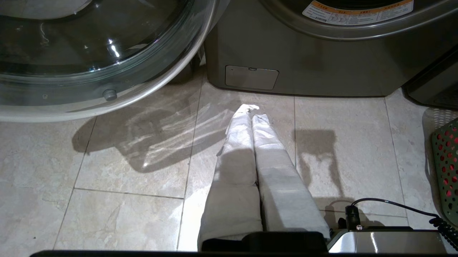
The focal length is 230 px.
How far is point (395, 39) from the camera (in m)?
0.559
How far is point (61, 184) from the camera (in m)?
0.684
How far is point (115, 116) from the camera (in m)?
0.772
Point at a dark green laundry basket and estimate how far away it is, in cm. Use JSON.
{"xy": [444, 137], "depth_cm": 70.4}
